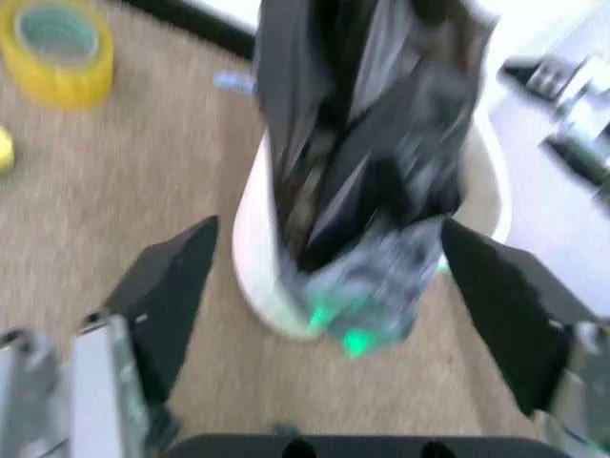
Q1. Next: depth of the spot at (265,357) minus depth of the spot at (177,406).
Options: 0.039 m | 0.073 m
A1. 0.073 m

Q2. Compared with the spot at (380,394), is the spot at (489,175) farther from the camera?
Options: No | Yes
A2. No

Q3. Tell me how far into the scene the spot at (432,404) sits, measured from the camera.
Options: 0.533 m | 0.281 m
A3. 0.533 m

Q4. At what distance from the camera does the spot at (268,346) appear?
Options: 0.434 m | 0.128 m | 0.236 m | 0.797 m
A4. 0.434 m

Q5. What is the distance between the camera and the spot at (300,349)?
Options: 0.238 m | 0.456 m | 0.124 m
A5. 0.456 m

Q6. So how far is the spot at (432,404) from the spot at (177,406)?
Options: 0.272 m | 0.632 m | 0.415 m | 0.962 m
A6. 0.415 m

